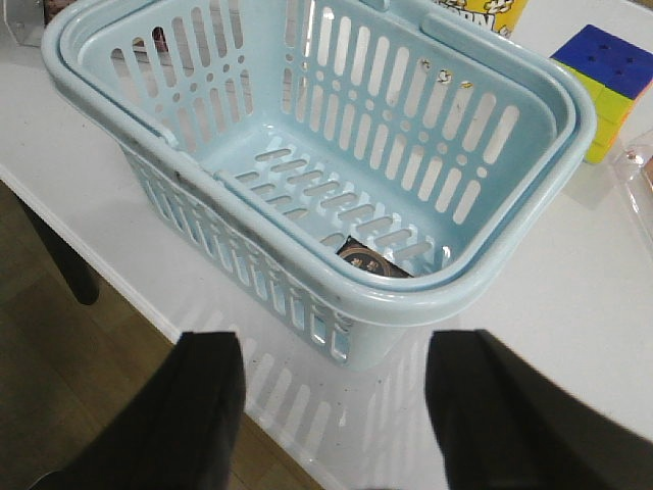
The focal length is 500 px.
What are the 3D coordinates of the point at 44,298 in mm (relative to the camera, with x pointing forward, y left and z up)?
(1301, 715, -168)

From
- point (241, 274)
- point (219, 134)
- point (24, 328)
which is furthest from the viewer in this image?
point (24, 328)

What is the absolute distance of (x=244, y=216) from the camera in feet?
0.809

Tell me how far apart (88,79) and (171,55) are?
0.377 ft

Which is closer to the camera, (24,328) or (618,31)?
(618,31)

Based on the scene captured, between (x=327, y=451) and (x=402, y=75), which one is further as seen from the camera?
(x=402, y=75)

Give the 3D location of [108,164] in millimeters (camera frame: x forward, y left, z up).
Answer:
(496, 211, 67)

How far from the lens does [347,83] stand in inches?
17.33

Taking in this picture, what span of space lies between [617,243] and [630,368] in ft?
0.418

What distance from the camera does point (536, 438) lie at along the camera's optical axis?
0.259 feet

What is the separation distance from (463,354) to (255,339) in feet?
1.035

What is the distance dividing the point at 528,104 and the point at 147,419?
0.328 meters

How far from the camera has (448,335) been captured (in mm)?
108

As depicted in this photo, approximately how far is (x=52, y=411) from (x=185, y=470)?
1280 millimetres

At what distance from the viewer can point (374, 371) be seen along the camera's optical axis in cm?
39.3

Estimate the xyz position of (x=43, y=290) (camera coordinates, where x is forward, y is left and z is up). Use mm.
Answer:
(1314, 725, -148)

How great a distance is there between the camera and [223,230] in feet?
1.125

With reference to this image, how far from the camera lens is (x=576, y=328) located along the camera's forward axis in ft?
1.407

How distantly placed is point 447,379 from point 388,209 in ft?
1.285

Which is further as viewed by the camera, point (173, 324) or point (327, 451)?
point (173, 324)

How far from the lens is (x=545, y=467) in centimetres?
7.5

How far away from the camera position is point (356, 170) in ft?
1.631

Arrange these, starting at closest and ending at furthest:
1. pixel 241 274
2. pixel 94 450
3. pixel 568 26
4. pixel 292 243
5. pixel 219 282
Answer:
pixel 94 450 → pixel 292 243 → pixel 241 274 → pixel 219 282 → pixel 568 26
